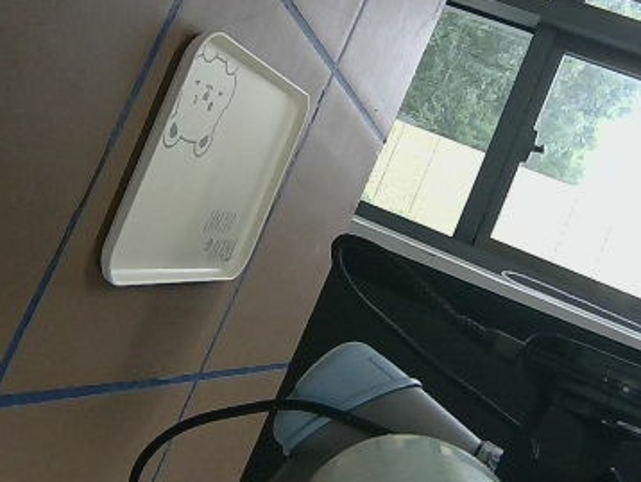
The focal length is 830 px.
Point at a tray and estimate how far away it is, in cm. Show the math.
Pixel: (231, 120)
Endpoints: (163, 281), (257, 58)
Size in the image = sqrt((257 - 163)**2 + (281 - 58)**2) = 242 px
Physical size ~ 22.2 cm
Depth = focal length * physical size / size in the image = 830 * 22.2 / 242 = 76.1 cm
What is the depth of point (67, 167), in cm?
55.9
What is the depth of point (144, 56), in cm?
59.9
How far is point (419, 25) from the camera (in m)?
1.322
